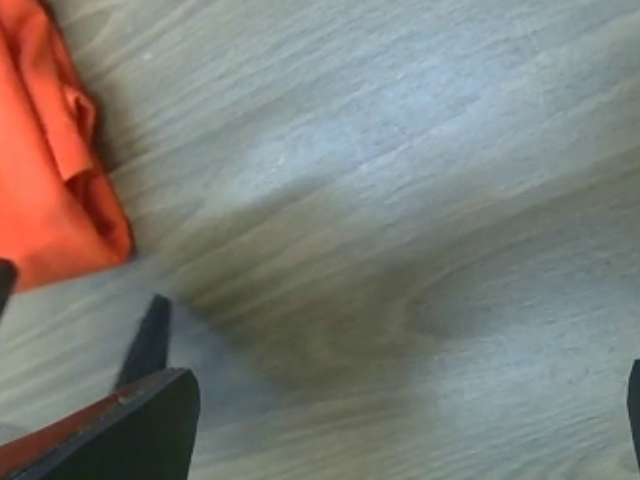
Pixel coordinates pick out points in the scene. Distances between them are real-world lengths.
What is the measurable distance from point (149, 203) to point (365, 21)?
0.11m

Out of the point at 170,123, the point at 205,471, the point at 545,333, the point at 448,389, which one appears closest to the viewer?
the point at 545,333

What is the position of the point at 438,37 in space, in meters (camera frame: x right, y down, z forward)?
(0.036, -0.061, 0.229)

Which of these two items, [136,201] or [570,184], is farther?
[136,201]

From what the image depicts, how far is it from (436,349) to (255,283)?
0.07 metres

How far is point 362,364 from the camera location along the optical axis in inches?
10.74

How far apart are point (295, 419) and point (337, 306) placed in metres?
0.05

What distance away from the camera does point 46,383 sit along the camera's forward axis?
0.35 meters

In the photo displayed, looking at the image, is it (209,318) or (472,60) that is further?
(209,318)

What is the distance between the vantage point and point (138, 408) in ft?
0.41

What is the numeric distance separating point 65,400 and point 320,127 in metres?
0.18

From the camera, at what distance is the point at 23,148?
28.8 centimetres

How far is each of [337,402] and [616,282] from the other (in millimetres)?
115

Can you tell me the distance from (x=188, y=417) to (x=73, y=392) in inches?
8.60

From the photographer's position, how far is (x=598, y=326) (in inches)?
8.95

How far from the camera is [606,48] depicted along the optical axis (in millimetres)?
206

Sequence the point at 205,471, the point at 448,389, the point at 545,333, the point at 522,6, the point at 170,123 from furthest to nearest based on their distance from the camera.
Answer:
1. the point at 205,471
2. the point at 170,123
3. the point at 448,389
4. the point at 545,333
5. the point at 522,6

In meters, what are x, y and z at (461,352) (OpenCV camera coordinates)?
(0.048, 0.038, 0.253)

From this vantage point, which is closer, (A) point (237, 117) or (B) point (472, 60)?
(B) point (472, 60)

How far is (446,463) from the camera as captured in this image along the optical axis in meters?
0.27

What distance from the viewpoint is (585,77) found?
0.21 metres

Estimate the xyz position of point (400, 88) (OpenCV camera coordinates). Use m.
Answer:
(0.026, -0.047, 0.239)

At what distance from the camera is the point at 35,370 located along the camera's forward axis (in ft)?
1.16
